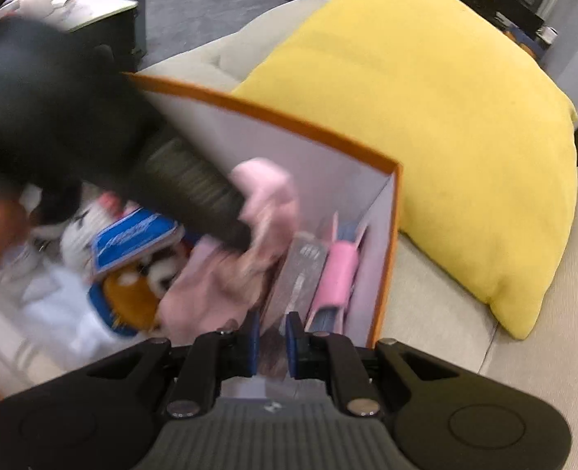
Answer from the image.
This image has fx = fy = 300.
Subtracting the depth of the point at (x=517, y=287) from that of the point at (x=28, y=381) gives -4.0 inches.
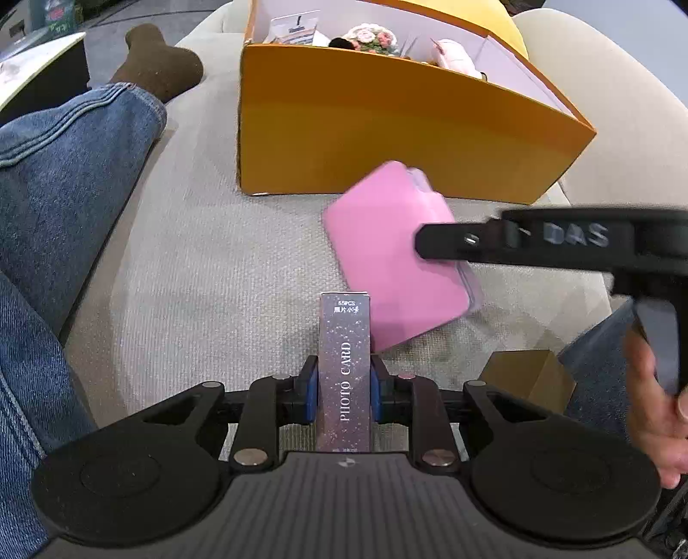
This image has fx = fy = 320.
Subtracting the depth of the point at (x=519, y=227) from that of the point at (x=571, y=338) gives 5.2 inches.
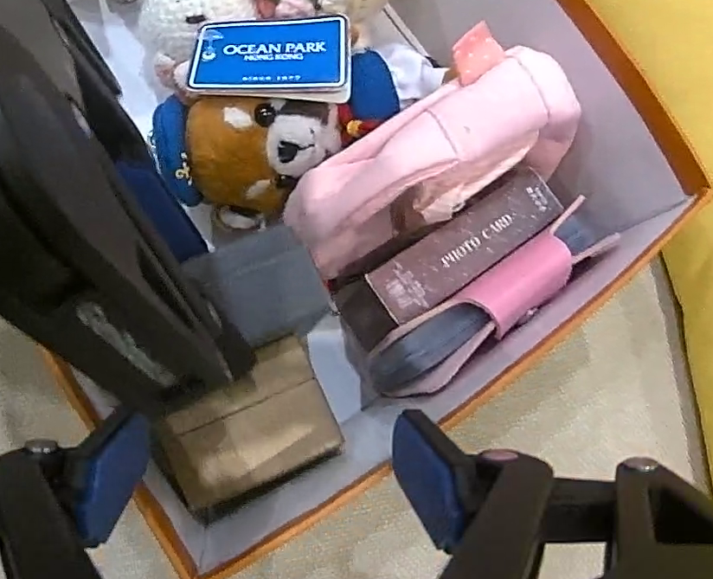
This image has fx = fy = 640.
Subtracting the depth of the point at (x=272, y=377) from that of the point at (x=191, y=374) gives -2.0 inches.
